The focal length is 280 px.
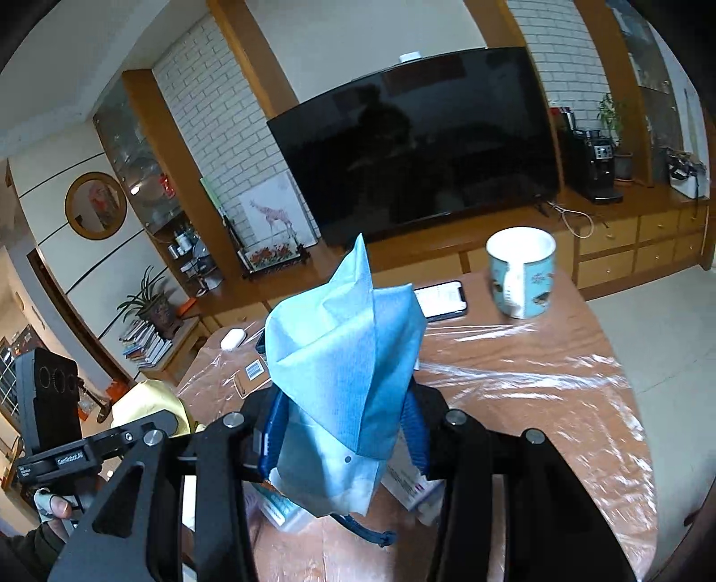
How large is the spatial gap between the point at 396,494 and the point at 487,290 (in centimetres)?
28.7

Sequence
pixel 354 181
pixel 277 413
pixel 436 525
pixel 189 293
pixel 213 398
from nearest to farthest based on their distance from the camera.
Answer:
pixel 277 413, pixel 436 525, pixel 213 398, pixel 354 181, pixel 189 293

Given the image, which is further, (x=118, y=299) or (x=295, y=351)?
(x=118, y=299)

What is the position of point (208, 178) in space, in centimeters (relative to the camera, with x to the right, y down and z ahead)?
(-96.8, -87.4, 166.0)

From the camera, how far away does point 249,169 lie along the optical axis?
1.59 m

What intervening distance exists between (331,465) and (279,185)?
175.3cm

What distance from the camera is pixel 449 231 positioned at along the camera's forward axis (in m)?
1.18

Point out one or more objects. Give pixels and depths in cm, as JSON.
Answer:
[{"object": "TV", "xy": [416, 148], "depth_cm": 102.3}, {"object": "blue non-woven bag", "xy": [345, 358], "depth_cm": 8.9}, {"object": "mug", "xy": [522, 273], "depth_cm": 24.5}]

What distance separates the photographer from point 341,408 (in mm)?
90

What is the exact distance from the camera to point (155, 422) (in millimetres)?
147

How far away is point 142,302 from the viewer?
151.9 cm

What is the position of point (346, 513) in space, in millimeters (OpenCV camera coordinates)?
(1, 98, 100)

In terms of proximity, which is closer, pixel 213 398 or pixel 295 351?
pixel 295 351

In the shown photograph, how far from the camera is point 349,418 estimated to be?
3.58 inches

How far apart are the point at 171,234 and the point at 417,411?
233.9 cm

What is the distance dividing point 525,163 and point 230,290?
6.216 ft

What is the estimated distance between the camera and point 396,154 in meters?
1.06

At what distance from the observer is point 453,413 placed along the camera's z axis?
7.6 cm
